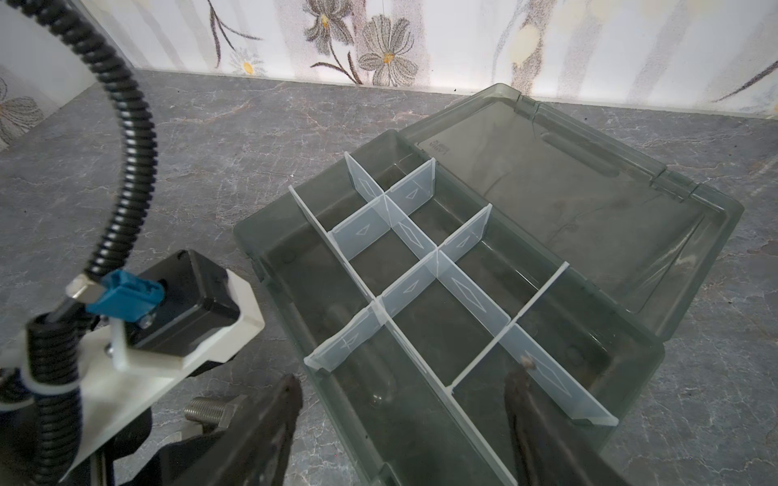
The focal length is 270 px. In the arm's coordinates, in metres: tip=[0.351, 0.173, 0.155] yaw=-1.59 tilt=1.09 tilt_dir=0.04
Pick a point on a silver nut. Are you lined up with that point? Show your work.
Silver nut: at (82, 289)
Going straight down, the gripper lands at: (415, 423)
Gap right in the image ≈ -0.093 m
Gap up in the image ≈ 0.022 m
Image right, in the arm's axes = (cos(yaw), sin(yaw)) = (cos(-1.59), sin(-1.59)) = (-0.019, -1.000)
Image up, in the arm's axes = (-sin(yaw), cos(yaw)) = (1.000, -0.019)
Move = gap right × image right + gap up × image up = -0.093 × (-0.019, -1.000) + 0.022 × (1.000, -0.019) = (0.024, 0.093) m
Target = tip + move = (0.351, 0.173) + (0.024, 0.093) = (0.375, 0.266) m
Length of the move = √(0.024² + 0.093²) = 0.096 m
Lined up (within 0.02 m)? 0.096 ≥ 0.02, so no
